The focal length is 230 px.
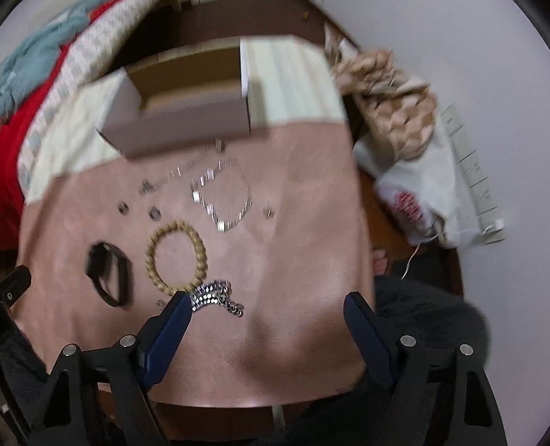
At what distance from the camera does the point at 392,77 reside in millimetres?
533

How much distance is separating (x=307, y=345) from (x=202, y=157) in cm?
23.8

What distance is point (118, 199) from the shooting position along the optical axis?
0.773 feet

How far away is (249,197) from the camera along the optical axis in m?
0.24

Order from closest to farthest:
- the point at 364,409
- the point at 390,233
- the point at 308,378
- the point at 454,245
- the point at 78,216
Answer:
the point at 364,409 → the point at 308,378 → the point at 78,216 → the point at 454,245 → the point at 390,233

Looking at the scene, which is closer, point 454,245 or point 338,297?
point 338,297

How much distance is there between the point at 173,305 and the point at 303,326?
152mm

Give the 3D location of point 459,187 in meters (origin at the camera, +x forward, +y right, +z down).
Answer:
(0.537, 0.592, -0.121)

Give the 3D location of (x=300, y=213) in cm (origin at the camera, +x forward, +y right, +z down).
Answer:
(23.5, 2.7, -1.0)

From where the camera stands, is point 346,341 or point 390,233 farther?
point 390,233

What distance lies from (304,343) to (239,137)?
0.796 ft

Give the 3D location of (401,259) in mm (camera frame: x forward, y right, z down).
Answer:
(656, 419, 114)

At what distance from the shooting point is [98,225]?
0.23 metres

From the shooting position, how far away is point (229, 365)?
19.1 centimetres

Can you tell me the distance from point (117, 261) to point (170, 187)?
0.10 m

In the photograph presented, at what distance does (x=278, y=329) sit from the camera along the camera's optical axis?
0.20 metres

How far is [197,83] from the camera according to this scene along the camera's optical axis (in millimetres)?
277

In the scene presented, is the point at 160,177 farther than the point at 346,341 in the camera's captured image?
Yes

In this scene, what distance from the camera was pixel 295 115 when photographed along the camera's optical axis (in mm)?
270

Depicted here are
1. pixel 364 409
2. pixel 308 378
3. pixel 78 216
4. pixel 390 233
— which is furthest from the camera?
pixel 390 233

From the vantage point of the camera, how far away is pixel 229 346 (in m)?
0.20

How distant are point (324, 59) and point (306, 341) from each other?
0.40 m

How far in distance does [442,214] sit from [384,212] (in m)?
0.23
